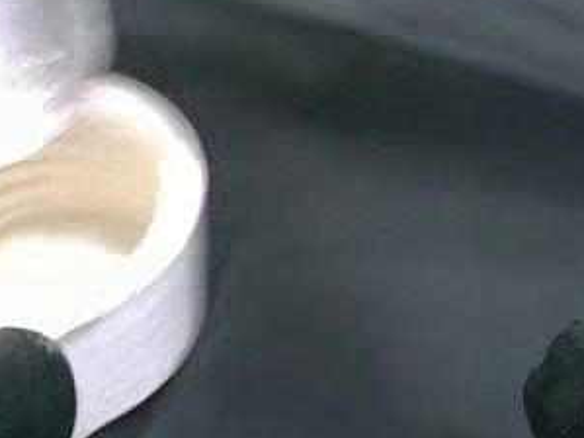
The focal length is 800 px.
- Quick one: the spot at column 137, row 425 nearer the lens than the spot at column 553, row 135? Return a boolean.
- true
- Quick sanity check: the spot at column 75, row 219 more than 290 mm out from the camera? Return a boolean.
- false
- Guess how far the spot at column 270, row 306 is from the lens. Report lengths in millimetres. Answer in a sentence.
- The z-distance from the camera to the spot at column 270, row 306 is 170 mm.
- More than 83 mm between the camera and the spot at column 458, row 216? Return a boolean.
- true
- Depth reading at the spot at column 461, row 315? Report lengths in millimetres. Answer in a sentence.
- The spot at column 461, row 315 sits 170 mm from the camera.
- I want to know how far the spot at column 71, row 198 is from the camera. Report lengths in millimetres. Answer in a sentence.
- The z-distance from the camera to the spot at column 71, row 198 is 176 mm.
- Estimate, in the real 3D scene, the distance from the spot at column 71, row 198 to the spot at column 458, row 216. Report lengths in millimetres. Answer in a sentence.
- The segment joining the spot at column 71, row 198 and the spot at column 458, row 216 has a length of 90 mm.
